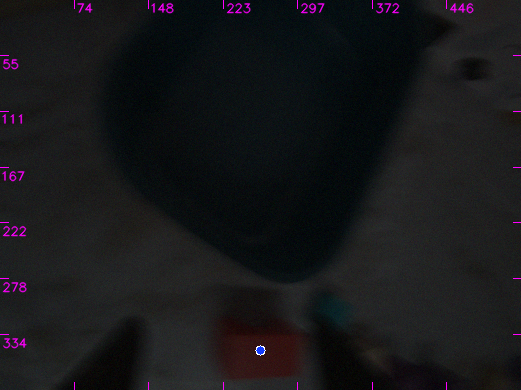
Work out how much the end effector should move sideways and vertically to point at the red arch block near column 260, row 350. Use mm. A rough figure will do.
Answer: right: 23, down: 71
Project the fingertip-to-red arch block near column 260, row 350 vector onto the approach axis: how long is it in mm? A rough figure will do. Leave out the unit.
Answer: 30
